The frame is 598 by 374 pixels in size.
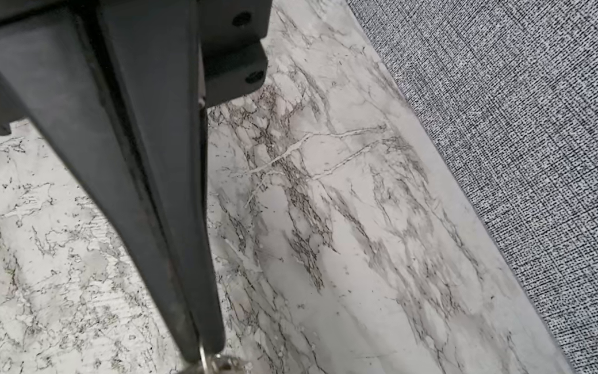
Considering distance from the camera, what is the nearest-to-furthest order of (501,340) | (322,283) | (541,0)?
(322,283), (501,340), (541,0)

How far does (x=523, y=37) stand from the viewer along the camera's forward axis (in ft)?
1.992

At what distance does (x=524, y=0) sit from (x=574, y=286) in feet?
1.230

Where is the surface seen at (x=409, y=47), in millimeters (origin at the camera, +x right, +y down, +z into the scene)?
(198, -244, 755)

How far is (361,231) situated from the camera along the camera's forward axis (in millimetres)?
491

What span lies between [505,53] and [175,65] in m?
0.657

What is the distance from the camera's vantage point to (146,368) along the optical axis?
0.296m

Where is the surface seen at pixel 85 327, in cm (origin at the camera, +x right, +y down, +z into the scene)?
(-17.1, 10.5, 28.8)

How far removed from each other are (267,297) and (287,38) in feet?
1.407

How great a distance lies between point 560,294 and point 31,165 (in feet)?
2.191

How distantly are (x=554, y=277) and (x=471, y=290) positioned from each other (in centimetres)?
14.2

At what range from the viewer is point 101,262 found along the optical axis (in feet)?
1.044

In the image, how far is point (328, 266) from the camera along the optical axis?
43.8 cm

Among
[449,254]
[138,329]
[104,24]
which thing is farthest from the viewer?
[449,254]

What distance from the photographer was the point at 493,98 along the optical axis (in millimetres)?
646

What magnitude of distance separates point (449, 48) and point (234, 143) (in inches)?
17.04

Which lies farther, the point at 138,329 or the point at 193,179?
the point at 138,329

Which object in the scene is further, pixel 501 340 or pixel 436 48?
pixel 436 48

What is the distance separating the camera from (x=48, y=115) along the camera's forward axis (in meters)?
0.074

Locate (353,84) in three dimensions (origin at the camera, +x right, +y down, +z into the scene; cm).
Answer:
(8.4, -16.1, 66.4)

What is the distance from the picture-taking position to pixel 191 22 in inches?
3.26

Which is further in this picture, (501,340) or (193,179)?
(501,340)

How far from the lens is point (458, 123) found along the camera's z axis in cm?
68.9
